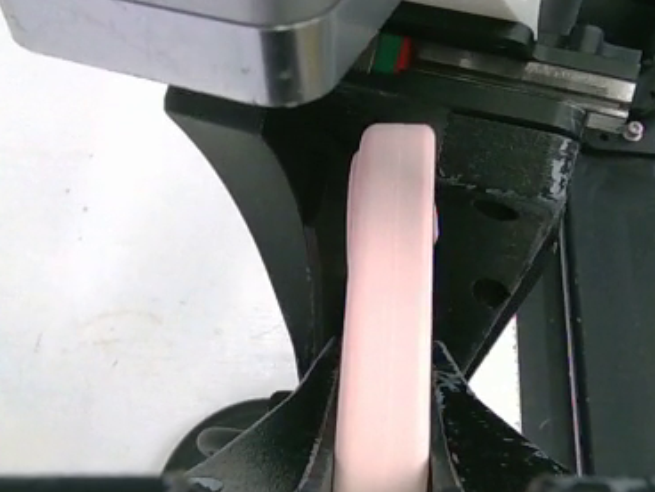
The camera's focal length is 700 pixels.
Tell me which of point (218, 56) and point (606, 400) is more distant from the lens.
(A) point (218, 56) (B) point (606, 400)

(B)

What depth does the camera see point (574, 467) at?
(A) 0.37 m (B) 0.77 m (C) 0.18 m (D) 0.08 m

(A)

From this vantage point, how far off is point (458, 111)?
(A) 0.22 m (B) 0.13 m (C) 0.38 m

(B)

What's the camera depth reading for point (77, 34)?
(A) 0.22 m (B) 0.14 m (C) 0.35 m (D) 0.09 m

(D)

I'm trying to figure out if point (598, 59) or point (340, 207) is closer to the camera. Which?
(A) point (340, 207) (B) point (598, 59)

(B)

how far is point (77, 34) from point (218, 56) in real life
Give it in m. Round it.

0.02 m

